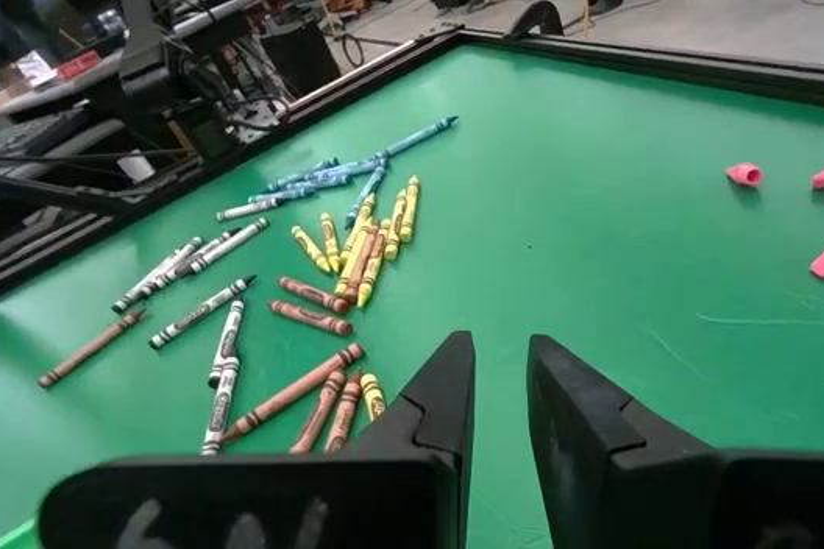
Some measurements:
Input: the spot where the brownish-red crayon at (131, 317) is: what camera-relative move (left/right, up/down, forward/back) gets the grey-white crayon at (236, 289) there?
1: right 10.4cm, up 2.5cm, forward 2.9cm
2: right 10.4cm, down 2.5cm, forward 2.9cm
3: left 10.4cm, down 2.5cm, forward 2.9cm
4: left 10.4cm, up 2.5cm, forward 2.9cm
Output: 3
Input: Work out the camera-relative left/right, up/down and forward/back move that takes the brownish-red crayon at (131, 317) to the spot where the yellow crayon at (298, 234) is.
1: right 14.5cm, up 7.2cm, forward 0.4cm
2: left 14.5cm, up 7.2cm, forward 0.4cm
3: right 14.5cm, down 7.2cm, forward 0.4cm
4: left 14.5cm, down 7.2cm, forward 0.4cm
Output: 1
